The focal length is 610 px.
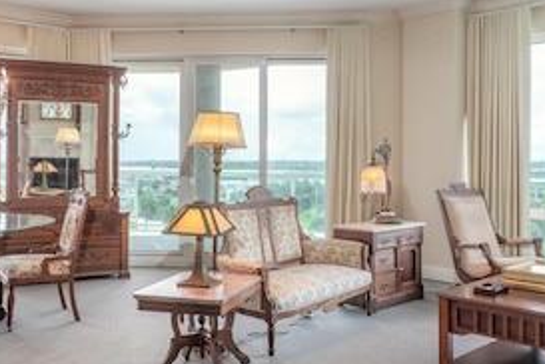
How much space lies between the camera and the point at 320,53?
20.8 ft

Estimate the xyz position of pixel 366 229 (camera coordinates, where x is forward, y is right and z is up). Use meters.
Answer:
(5.12, 0.75, -0.37)

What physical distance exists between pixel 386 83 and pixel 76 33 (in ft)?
10.7

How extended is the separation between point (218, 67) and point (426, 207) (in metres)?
2.58

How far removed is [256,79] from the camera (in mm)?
6486

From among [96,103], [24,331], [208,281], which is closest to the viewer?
[208,281]

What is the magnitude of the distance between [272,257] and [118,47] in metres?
3.19

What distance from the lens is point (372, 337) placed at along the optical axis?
4309 millimetres

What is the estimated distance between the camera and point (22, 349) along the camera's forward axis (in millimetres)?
3782

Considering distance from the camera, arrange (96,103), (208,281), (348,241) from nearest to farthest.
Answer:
1. (208,281)
2. (348,241)
3. (96,103)

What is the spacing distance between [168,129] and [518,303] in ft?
13.7

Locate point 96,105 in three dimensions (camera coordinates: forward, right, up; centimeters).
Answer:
(591, -178, 78)

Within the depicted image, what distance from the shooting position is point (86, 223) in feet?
19.1

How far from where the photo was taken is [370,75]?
623 centimetres

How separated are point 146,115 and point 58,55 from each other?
1121 millimetres

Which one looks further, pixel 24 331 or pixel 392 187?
pixel 392 187

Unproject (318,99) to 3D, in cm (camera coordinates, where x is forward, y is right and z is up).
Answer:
(645, 47, 89)

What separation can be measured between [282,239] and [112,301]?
5.23 ft

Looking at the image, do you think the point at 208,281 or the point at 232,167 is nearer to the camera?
the point at 208,281

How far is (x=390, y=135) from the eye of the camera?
6.26 meters

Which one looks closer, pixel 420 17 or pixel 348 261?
pixel 348 261

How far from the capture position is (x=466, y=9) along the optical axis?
5820 millimetres

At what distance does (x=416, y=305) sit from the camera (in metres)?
5.27
